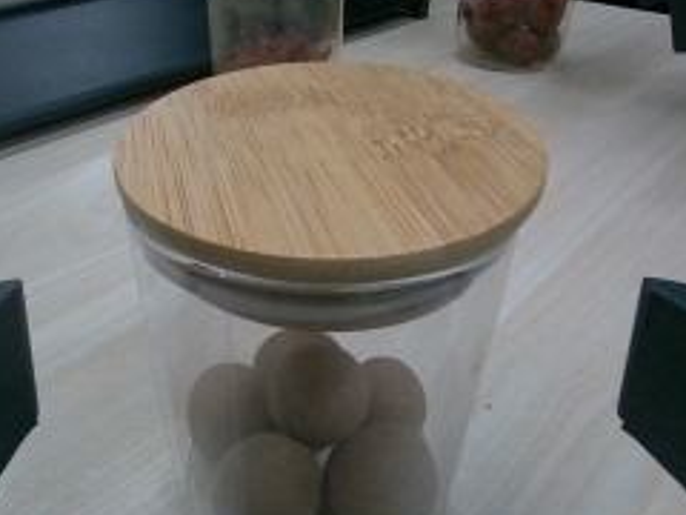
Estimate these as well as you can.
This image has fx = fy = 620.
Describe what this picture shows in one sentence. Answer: A clear jar with a round wooden lid, holding several brown balls, stands on a pale wood-grain surface between two dark gripper fingers, with other clear containers of reddish contents behind it.
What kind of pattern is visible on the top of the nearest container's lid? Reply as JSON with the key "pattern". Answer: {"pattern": "wood grain"}
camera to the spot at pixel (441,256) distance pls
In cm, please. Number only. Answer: 8
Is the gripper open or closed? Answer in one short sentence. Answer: The gripper is open.
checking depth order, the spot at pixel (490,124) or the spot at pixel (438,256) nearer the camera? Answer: spot at pixel (438,256)
